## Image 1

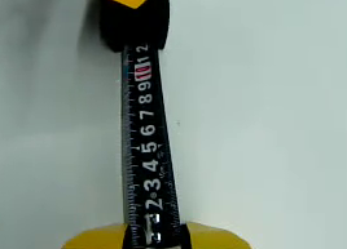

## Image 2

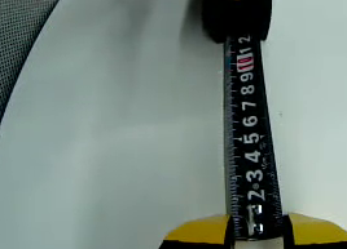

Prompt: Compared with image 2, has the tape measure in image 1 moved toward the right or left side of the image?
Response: left

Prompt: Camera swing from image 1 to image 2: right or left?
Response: left

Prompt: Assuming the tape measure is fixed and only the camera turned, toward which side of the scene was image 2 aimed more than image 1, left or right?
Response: left

